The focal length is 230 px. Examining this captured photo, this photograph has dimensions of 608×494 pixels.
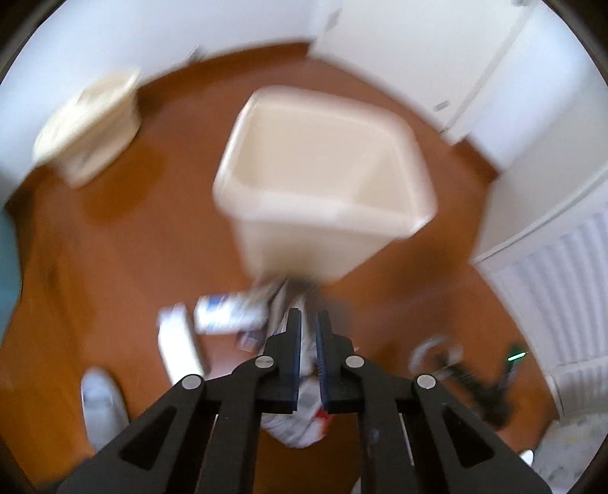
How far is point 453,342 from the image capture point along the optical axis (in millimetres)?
464

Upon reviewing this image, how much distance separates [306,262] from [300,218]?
141 mm

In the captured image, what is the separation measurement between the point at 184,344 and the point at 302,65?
1.276m

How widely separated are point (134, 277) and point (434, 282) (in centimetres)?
69.2

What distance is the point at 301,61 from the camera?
3.041 ft

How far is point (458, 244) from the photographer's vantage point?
59.4 centimetres

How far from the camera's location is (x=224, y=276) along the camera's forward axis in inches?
17.03

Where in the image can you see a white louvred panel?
(562,304)

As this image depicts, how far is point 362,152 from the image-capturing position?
370 millimetres

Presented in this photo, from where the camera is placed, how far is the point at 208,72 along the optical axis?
71.7cm

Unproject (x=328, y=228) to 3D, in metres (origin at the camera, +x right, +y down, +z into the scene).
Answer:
(0.030, -0.031, 0.268)

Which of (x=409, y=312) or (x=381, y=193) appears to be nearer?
(x=381, y=193)

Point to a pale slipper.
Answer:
(101, 409)

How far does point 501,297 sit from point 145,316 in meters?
0.985

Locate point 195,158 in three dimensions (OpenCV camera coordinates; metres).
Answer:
(-0.284, -0.254, 0.530)

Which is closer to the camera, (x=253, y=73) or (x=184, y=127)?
(x=184, y=127)

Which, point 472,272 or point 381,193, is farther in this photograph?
point 472,272

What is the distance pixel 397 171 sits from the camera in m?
0.307

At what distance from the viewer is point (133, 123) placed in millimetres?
478
